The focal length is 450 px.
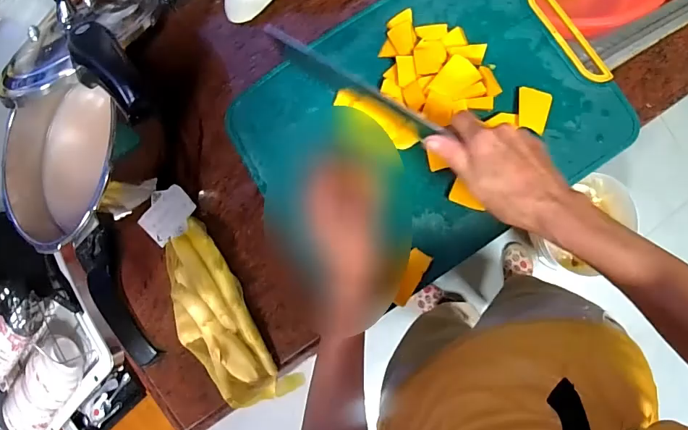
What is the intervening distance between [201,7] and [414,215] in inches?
15.60

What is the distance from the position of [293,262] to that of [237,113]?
0.597 feet

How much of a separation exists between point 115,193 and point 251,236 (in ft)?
0.596

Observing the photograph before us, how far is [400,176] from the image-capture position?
45.5 centimetres

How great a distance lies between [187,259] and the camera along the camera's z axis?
490 mm

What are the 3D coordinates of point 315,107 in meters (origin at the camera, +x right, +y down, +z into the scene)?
(-0.034, -0.115, 0.477)

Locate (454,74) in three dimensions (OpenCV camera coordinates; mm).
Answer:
(106, -144, 428)

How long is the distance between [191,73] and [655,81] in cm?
56.8

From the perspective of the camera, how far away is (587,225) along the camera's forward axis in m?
0.285

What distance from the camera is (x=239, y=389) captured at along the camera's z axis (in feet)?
1.599

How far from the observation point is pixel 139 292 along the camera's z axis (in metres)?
0.525

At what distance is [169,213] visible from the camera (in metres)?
0.488

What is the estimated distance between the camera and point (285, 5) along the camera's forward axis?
512 mm

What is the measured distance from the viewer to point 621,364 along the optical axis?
0.330 m

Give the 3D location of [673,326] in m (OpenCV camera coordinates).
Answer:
(0.233, 0.082, 0.249)

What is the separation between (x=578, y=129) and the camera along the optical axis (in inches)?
16.78

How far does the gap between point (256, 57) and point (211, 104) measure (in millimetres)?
77

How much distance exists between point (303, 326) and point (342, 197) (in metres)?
0.147
